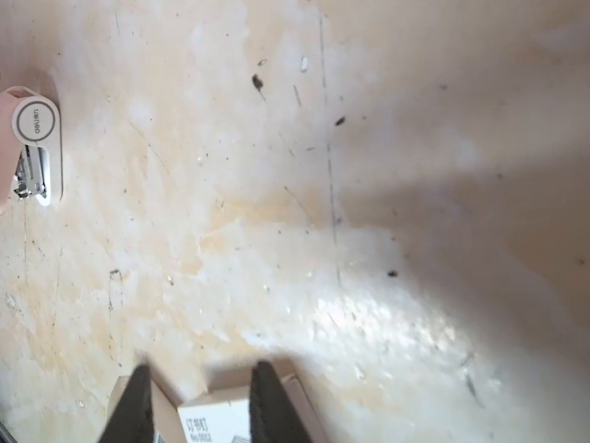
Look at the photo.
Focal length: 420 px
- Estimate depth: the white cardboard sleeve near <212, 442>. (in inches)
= 6.3
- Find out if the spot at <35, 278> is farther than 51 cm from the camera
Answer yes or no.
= no
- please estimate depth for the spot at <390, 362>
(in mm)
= 127
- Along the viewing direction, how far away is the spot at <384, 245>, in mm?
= 118
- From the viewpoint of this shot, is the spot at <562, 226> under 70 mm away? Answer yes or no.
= no
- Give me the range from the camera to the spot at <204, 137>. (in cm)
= 14.5
